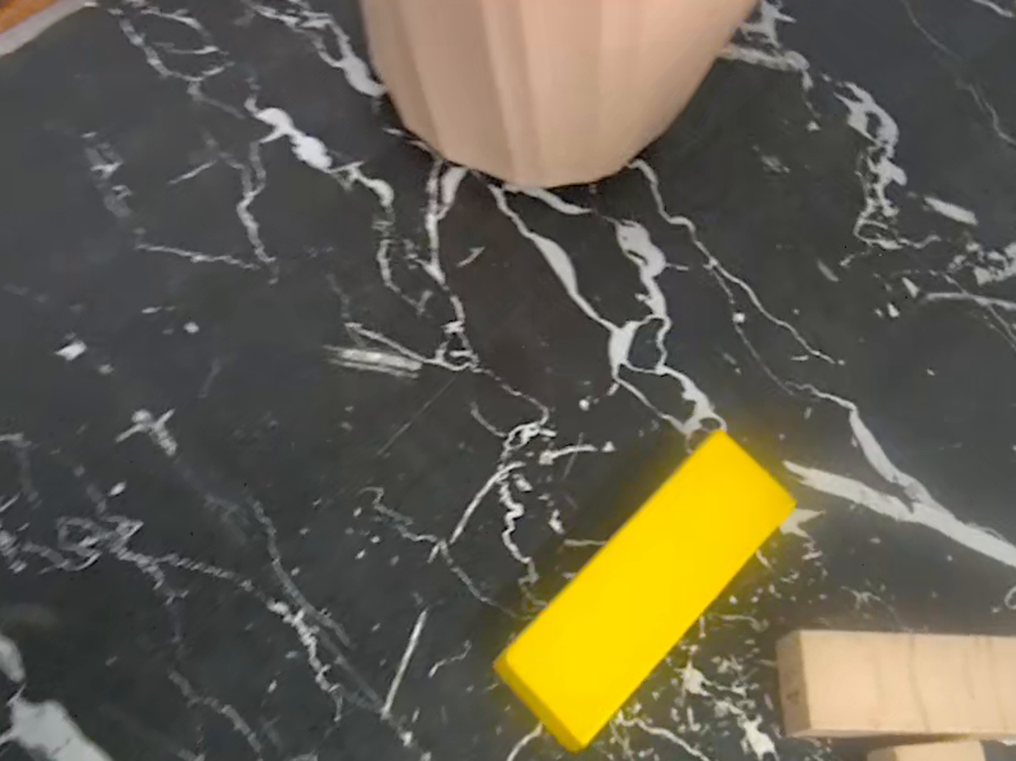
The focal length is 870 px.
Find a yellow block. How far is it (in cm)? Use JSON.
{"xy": [608, 629], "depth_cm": 22.4}
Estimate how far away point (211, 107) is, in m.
0.28
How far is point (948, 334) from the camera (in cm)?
28.3
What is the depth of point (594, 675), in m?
0.22
